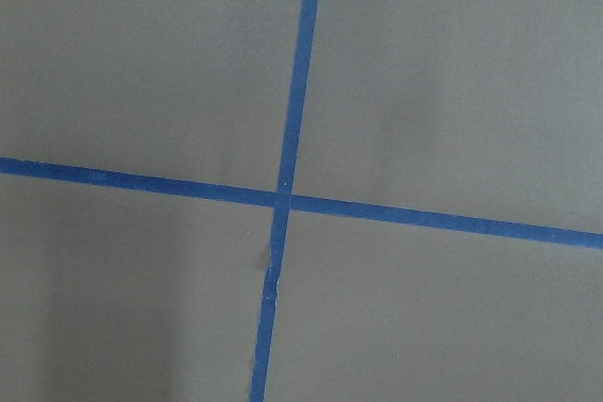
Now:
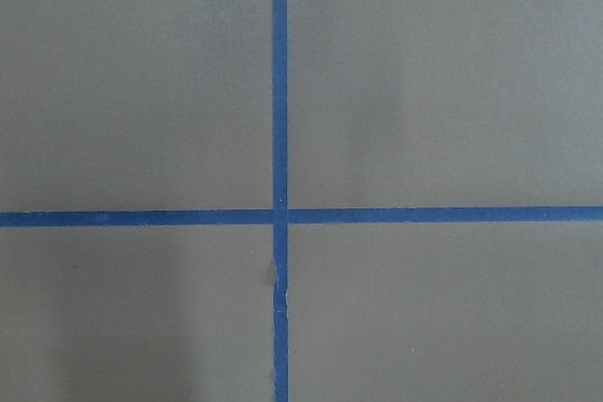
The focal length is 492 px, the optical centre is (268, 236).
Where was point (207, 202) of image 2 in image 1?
[210, 176]
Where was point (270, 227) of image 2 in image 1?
[271, 210]
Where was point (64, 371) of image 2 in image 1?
[38, 329]
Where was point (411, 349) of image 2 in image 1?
[397, 354]
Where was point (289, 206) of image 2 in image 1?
[293, 192]
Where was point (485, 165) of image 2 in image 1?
[500, 177]
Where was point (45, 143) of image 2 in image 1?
[49, 90]
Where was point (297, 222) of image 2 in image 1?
[299, 209]
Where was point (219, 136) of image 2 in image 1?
[231, 109]
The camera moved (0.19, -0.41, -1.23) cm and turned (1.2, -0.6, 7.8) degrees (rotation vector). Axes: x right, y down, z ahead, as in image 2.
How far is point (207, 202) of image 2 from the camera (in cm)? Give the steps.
In image 1: (210, 176)
Lens distortion: small
Corrected for the turn = (210, 176) rotated by (-1.2, 0.6, -7.8) degrees = (208, 195)
Parallax in y = 195 - 202 = -7 px, too small to triangulate
Estimated depth ~ 33.6 cm
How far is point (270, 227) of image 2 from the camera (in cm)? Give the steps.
In image 1: (271, 210)
Lens distortion: small
Corrected for the turn = (271, 210) rotated by (-1.2, 0.6, -7.8) degrees = (273, 220)
Parallax in y = 220 - 227 = -7 px, too small to triangulate
Estimated depth ~ 33.9 cm
